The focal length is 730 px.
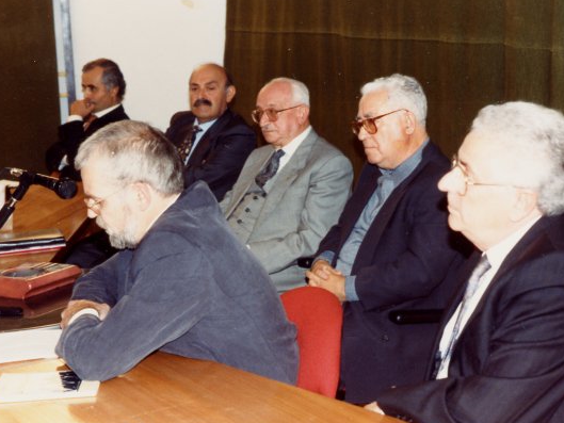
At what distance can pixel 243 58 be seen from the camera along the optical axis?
4.93 metres

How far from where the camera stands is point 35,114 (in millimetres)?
5995

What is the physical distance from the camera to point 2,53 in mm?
5673

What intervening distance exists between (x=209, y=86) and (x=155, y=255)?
2872mm

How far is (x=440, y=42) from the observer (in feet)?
12.5

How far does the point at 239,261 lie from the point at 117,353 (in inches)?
15.1

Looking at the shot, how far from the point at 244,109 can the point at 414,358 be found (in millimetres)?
2877

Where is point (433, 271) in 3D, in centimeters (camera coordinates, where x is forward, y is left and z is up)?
(257, -53, -21)

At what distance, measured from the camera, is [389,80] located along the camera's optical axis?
292 centimetres

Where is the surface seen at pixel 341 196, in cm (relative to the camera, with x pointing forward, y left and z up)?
(326, -26, 7)

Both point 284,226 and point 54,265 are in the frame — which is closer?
point 54,265

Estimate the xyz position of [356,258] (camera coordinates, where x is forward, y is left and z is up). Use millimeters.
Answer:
(2813, -285, -179)

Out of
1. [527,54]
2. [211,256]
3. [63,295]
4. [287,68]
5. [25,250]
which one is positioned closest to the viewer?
[211,256]

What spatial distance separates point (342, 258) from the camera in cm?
297

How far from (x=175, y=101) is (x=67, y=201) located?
2.07m

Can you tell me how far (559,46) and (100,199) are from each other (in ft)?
7.19

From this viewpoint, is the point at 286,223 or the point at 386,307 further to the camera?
the point at 286,223

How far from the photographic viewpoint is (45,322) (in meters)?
2.04

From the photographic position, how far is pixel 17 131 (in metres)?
5.88

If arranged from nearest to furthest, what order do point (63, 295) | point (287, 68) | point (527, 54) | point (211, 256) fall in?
point (211, 256), point (63, 295), point (527, 54), point (287, 68)

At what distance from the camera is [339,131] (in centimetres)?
455

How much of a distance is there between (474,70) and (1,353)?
2.71m

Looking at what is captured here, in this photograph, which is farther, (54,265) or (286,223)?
(286,223)
